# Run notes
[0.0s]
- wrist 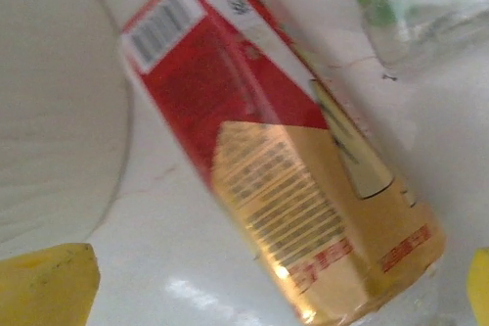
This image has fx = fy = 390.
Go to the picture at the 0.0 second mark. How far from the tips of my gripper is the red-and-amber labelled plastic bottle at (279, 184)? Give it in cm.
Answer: 3.6 centimeters
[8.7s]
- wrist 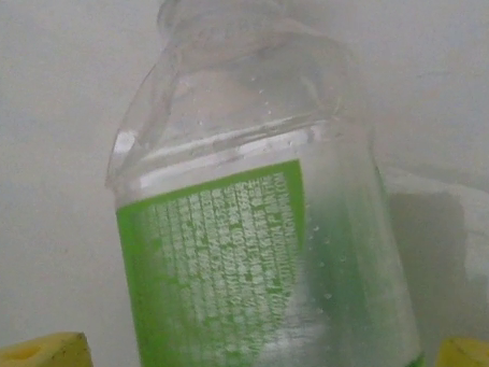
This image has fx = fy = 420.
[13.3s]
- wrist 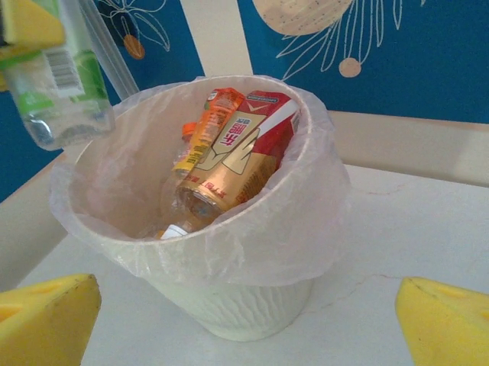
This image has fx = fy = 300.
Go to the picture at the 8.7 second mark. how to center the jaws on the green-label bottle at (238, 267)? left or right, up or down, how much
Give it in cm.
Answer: 0.4 centimeters to the left; 3.3 centimeters up
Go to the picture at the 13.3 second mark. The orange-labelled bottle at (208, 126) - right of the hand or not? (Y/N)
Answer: N
